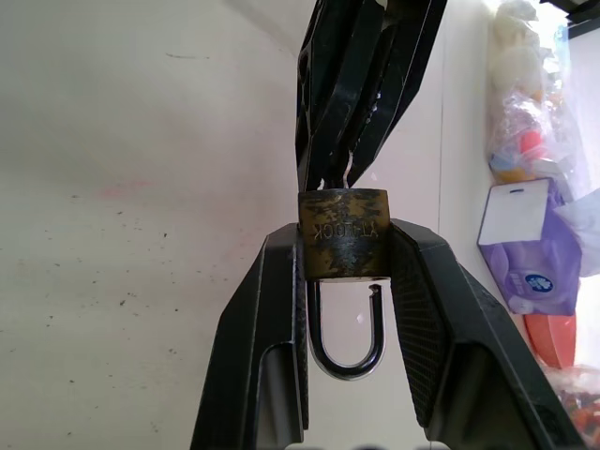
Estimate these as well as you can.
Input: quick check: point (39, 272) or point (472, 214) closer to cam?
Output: Point (39, 272).
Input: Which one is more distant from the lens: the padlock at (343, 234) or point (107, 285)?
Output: Point (107, 285).
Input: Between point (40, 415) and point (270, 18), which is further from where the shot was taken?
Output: Point (270, 18).
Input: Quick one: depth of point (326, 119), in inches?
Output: 3.8 inches.
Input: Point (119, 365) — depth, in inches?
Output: 4.9 inches.
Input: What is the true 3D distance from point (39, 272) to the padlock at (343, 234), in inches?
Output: 3.6 inches.
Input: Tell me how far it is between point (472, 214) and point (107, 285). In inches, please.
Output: 12.9 inches.
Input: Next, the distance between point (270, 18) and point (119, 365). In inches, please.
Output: 7.0 inches.
